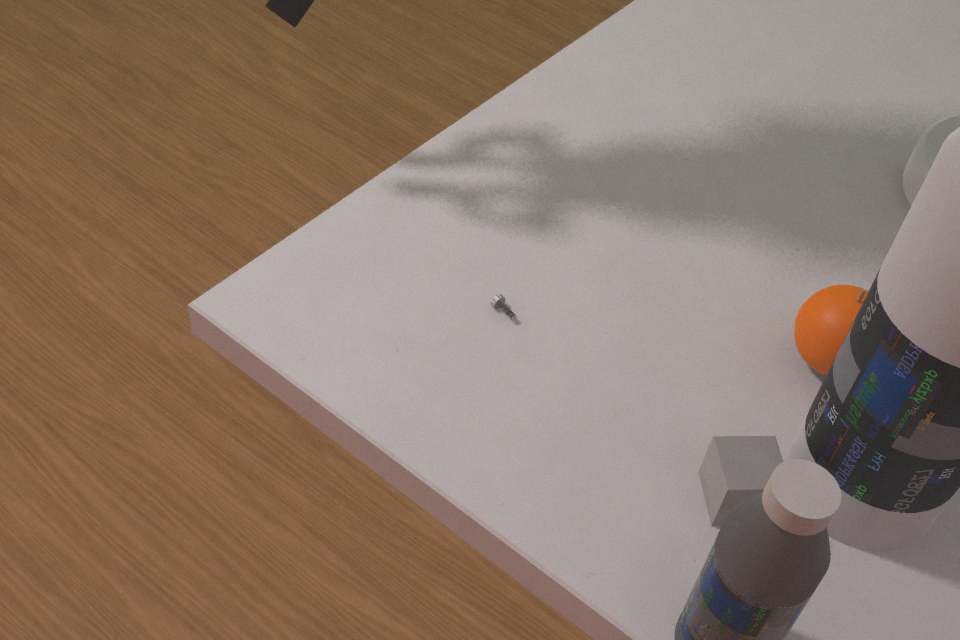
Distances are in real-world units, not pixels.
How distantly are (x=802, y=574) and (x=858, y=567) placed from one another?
150mm

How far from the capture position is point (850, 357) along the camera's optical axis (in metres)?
0.565

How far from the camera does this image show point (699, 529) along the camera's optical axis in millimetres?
621

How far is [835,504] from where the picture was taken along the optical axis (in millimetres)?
466

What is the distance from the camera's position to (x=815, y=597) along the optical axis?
23.56 inches

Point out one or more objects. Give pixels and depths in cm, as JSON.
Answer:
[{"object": "bottle", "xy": [765, 559], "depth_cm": 48.2}]

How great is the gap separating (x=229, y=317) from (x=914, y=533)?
421mm

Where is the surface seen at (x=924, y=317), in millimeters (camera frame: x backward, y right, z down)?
(-505, 201, -1)

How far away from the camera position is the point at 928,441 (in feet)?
1.794

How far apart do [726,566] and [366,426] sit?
0.773 ft

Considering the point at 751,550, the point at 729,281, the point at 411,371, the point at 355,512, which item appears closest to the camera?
the point at 751,550

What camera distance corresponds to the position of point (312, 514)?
4.748ft

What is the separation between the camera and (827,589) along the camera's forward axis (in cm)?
60.2

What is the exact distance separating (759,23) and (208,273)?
3.318 ft

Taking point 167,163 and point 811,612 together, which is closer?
point 811,612

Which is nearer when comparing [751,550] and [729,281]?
[751,550]

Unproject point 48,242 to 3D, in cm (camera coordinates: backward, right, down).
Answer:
(-173.2, -67.1, -12.0)

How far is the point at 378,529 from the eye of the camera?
4.728 ft
